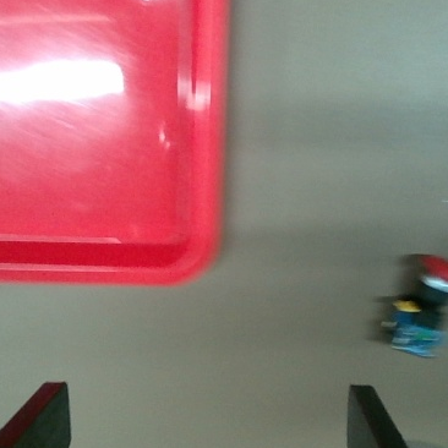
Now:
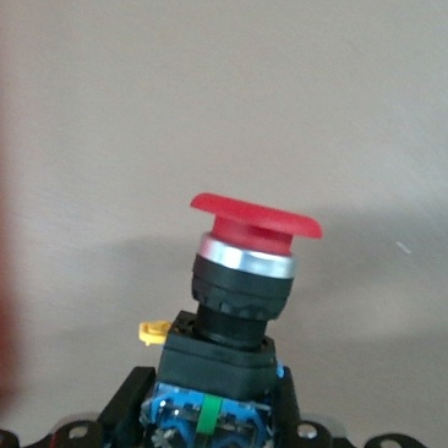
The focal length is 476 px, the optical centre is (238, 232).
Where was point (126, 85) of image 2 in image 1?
[314, 78]
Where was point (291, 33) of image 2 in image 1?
[419, 61]
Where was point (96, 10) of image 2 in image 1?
[304, 25]
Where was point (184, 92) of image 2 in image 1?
[347, 88]
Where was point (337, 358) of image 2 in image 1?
[397, 254]
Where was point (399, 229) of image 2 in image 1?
out of view
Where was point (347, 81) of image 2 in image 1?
[443, 97]
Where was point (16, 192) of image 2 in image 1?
[238, 134]
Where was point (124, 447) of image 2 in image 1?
on the gripper
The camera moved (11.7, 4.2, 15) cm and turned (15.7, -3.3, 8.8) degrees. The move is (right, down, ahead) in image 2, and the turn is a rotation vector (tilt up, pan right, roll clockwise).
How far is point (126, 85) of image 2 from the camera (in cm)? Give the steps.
Same point in image 1: (314, 78)
Lens distortion: small
Without the rotation = (314, 78) rotated by (-15.7, 3.3, -8.8) degrees = (324, 201)
Parallax in x = 324 - 126 = 198 px
Pixels from centre = 324 - 238 = 86 px
Depth = (focal length · move right - pixels from centre · move ahead) / parallax = (476 · 11.7 - 86 · 15) / 198 = (5569.2 - 1290) / 198 = 4279.2 / 198 = 21.6 cm
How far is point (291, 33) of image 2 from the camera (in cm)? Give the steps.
Same point in image 1: (419, 61)
Lens distortion: small
Without the rotation = (419, 61) rotated by (-15.7, 3.3, -8.8) degrees = (421, 170)
Parallax in y = 170 - 33 = 137 px
Pixels from centre = 170 - 232 = -62 px
Depth = (focal length · move down - pixels from centre · move ahead) / parallax = (476 · 4.2 - (-62) · 15) / 137 = (1999.2 - (-930)) / 137 = 2929.2 / 137 = 21.4 cm
